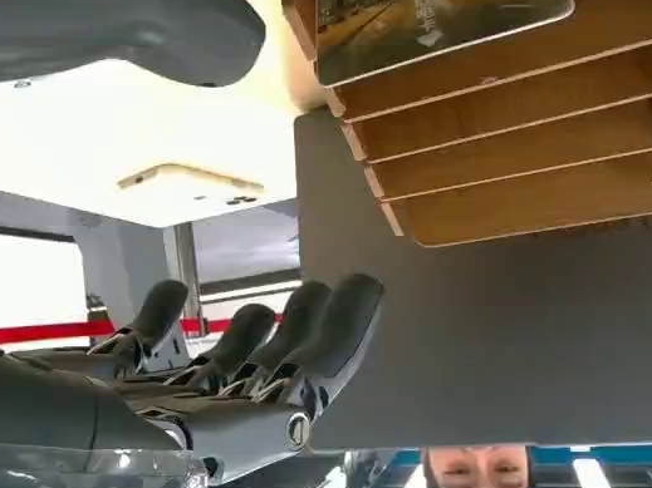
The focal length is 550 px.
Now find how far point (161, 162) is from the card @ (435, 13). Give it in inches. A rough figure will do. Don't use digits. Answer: Fifteen inches
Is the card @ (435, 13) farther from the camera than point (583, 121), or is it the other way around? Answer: Point (583, 121)
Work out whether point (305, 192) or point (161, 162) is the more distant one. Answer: Point (161, 162)
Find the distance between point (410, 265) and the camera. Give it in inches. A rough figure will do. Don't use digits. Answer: Thirteen inches
